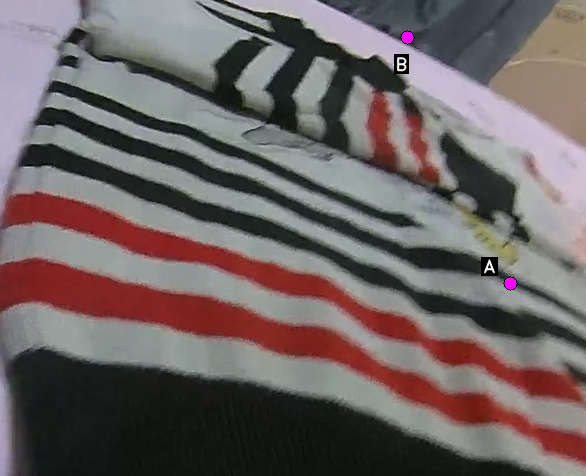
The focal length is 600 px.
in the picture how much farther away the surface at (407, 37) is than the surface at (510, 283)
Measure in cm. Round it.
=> 137 cm.
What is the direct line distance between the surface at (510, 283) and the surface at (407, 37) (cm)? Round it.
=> 153 cm.
